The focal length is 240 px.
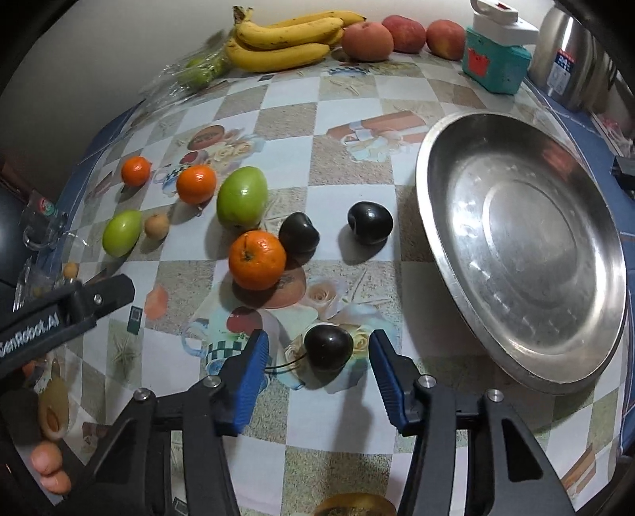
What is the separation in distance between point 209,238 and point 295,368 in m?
0.120

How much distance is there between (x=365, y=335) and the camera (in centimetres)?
13.9

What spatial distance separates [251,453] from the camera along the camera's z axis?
124 millimetres

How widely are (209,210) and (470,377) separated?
0.232 metres

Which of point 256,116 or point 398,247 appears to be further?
point 256,116

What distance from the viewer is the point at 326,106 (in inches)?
8.19

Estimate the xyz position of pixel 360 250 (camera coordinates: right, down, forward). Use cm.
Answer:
(2.9, -1.4, 15.6)

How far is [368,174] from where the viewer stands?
173 millimetres

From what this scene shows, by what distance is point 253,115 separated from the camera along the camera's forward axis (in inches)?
8.82

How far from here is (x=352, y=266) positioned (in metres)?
0.154

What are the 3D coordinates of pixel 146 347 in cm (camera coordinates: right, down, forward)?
(-14.1, 6.2, 16.0)

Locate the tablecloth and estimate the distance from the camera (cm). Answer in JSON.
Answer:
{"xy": [349, 131], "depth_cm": 19.1}

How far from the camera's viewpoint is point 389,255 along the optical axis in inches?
5.97

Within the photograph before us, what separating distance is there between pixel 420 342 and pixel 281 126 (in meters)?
0.224

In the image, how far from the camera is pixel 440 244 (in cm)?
11.4

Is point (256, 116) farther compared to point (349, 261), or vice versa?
point (256, 116)

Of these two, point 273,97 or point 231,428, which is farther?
point 273,97

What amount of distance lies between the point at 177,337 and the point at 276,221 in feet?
0.380
